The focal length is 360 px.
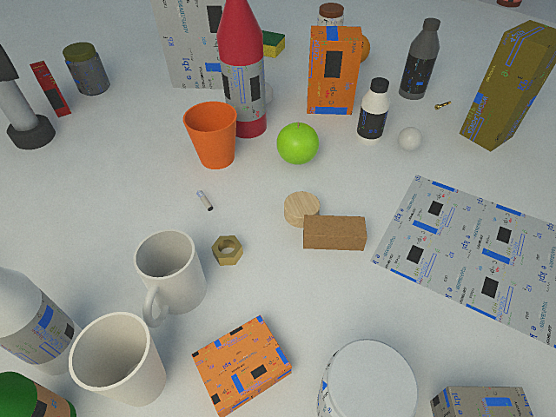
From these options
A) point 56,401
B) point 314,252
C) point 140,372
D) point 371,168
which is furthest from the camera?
point 371,168

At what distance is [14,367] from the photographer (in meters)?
0.438

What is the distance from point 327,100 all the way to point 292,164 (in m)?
0.175

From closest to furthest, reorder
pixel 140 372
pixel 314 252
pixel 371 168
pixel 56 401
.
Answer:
pixel 140 372
pixel 56 401
pixel 314 252
pixel 371 168

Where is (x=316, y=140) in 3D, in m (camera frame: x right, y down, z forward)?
(0.067, -0.118, 0.629)

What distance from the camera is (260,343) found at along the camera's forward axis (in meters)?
0.425

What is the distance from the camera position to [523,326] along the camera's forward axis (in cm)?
46.2

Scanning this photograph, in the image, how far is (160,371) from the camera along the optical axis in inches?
15.49

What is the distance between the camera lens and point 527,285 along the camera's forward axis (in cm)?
49.9

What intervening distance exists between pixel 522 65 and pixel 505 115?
85mm

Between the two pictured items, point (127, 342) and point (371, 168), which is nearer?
point (127, 342)

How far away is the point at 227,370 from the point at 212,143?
1.155 feet

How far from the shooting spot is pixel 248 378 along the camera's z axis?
15.75 inches

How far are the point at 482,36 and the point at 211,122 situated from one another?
0.814 metres

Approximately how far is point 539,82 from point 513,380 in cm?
47.2

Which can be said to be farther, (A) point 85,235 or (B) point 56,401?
(A) point 85,235

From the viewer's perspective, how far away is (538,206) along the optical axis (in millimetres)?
591

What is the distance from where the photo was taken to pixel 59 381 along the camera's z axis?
1.400 feet

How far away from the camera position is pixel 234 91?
642 millimetres

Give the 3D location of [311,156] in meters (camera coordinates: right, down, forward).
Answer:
(0.058, -0.090, 0.633)

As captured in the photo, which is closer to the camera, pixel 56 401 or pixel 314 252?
pixel 56 401

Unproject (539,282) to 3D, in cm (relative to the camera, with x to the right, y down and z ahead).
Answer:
(36.0, 10.2, 50.1)

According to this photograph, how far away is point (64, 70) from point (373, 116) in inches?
30.02
